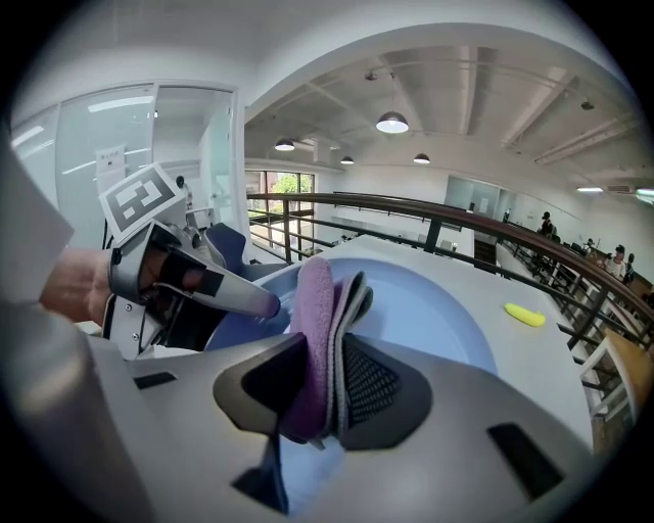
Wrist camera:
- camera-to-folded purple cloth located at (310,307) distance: 11 centimeters.
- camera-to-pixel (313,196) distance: 125 centimeters.
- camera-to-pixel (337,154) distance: 572 centimeters.
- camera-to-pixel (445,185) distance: 454 centimeters.
